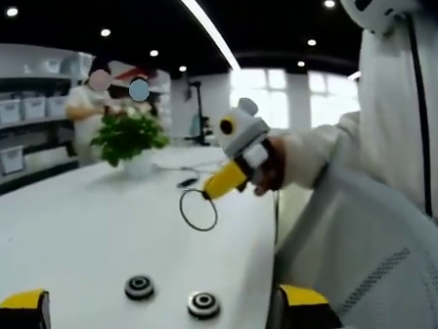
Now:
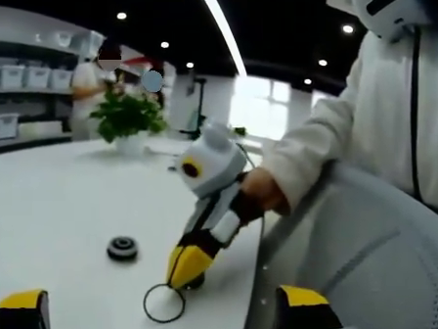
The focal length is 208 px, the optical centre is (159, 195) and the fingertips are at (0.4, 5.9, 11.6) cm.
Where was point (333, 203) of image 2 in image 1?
[344, 212]
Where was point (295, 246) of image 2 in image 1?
[310, 260]
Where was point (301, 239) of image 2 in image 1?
[316, 253]
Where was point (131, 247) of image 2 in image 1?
[147, 286]
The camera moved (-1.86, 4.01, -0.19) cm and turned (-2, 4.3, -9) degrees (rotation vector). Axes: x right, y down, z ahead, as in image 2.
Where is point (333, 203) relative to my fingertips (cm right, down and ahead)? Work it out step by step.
Same point in image 1: (344, 212)
Lens distortion: too large to triangulate
Depth by eye ~ 21.7 cm
Right of the camera ~ 24.8 cm
Down from the camera ~ 1.2 cm
Offset = (right, down, depth) - fingertips = (24.8, 1.2, 21.7) - (0.4, 5.9, 11.6) = (24.4, -4.7, 10.1) cm
If I closed now, would that point be between the fingertips? no
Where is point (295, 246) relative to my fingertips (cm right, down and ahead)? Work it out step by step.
Same point in image 1: (310, 260)
Lens distortion: too large to triangulate
Depth by eye ~ 26.9 cm
Right of the camera ~ 21.6 cm
Down from the camera ~ 8.1 cm
Offset = (right, down, depth) - fingertips = (21.6, 8.1, 26.9) - (0.4, 5.9, 11.6) = (21.2, 2.2, 15.3) cm
If I closed now, would that point be between the fingertips? no
